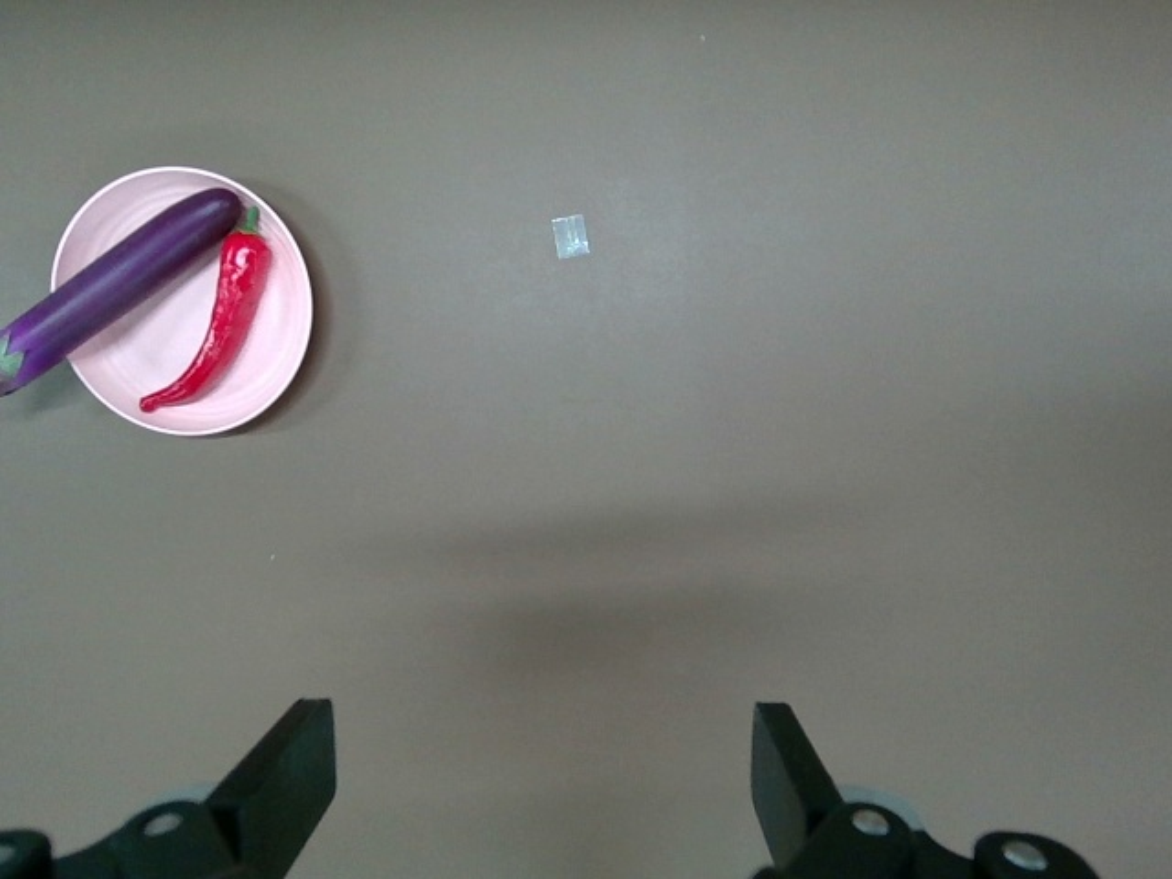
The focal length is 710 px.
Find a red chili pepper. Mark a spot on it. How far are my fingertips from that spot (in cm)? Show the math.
Where the fingertips would meet: pixel (547, 715), depth ≈ 16.4 cm
Red chili pepper: pixel (246, 257), depth ≈ 52.0 cm
Forward = object depth - fingertip depth = 52.0 - 16.4 = 35.6 cm
Right of the fingertips ≈ -24.4 cm
Down from the fingertips ≈ -20.3 cm
Distance = sqrt(forward^2 + right^2 + down^2) = sqrt(35.6^2 + (-24.4)^2 + (-20.3)^2) = 47.7 cm
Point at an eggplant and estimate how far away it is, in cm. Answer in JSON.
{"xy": [173, 238], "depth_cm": 51.0}
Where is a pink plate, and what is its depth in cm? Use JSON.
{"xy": [140, 352], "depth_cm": 55.4}
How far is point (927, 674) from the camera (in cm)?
57.0
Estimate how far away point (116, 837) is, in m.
0.10
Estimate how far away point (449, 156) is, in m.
0.53
